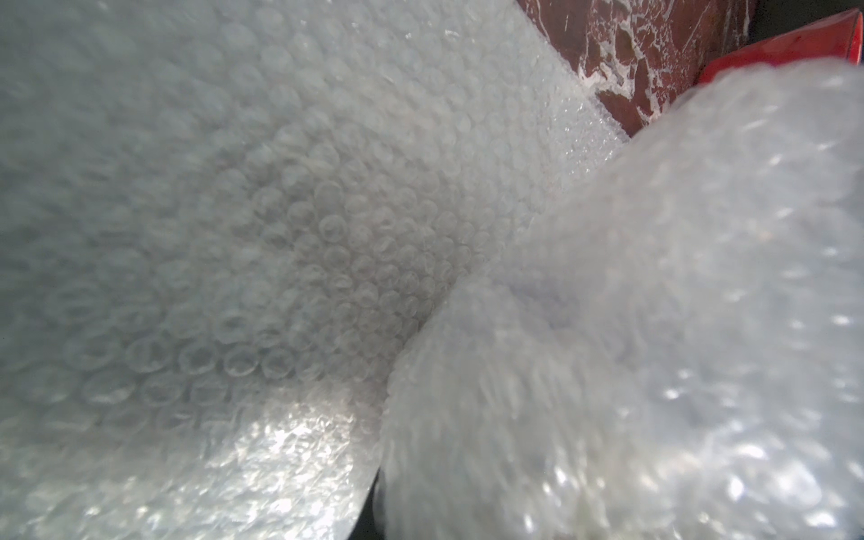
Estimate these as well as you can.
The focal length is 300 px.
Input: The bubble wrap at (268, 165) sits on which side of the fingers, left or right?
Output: left
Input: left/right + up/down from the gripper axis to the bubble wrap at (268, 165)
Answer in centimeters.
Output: 5 centimeters left, then 7 centimeters up
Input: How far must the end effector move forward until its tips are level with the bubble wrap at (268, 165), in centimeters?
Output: 4 centimeters
